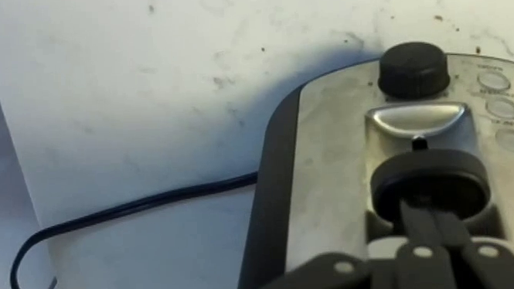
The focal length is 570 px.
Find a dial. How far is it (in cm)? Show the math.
Location: (413, 70)
Edge pixels: (379, 71), (447, 71)
Span in pixels = 447 - 379 = 68 px
Real span ≈ 2.6 cm
Depth = focal length · real span / span in pixels = 570 · 2.6 / 68 = 21.8 cm
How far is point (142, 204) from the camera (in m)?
0.34
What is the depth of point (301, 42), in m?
0.27
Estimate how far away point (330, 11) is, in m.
0.26
